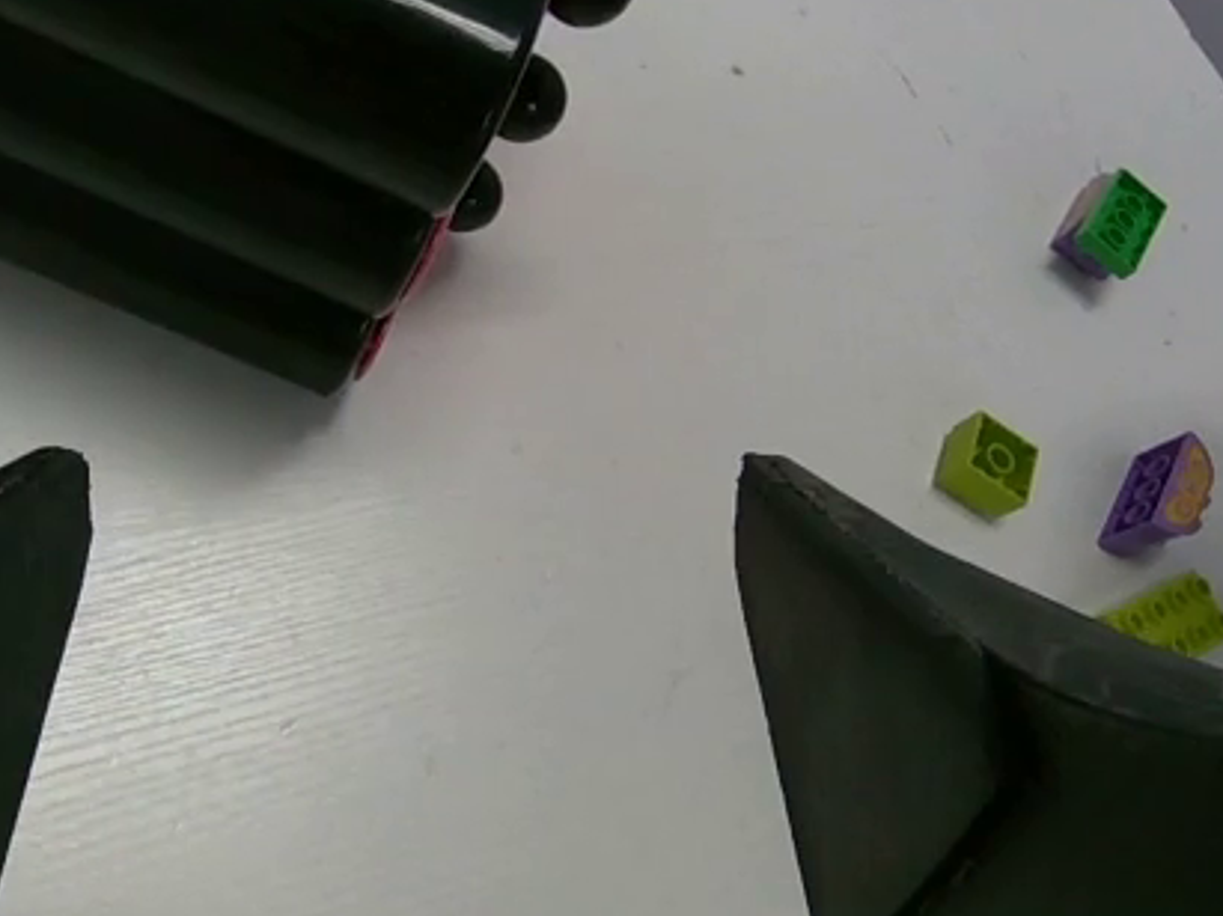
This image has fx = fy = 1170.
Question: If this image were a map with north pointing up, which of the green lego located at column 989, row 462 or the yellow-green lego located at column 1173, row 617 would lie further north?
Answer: the green lego

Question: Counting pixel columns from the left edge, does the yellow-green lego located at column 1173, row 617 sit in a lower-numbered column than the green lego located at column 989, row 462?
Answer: no

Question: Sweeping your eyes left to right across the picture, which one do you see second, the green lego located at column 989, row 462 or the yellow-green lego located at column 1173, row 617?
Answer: the yellow-green lego

